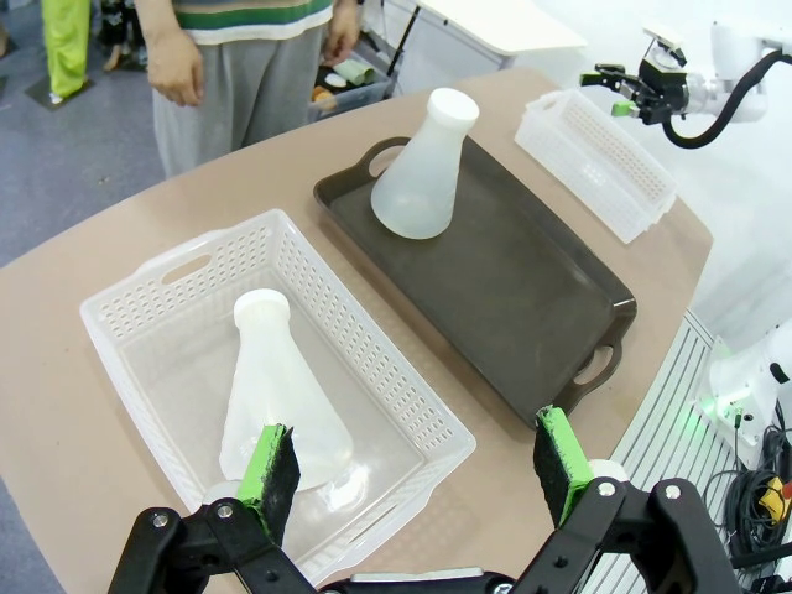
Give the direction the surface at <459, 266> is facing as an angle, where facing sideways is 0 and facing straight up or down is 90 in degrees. 89
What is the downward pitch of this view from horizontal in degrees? 55
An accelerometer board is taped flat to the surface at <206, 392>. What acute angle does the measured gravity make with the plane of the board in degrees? 89
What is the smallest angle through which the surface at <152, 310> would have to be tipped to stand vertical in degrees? 8
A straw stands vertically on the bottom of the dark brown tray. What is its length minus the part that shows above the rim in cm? 2.4
